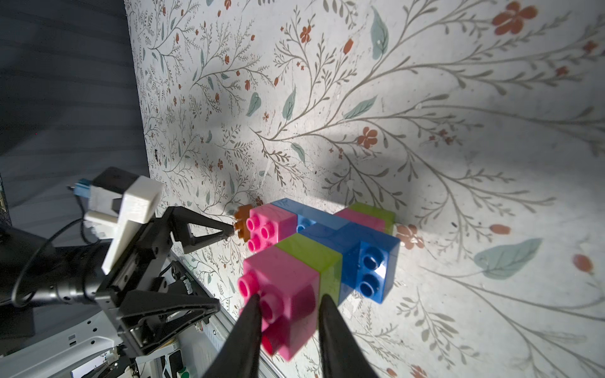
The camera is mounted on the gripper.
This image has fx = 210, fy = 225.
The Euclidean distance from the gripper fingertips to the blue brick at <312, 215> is 63 millimetres.
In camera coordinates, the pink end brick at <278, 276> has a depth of 90 millimetres.
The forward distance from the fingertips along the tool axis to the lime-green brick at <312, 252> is 19 millimetres.
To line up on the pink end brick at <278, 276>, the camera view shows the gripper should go up.
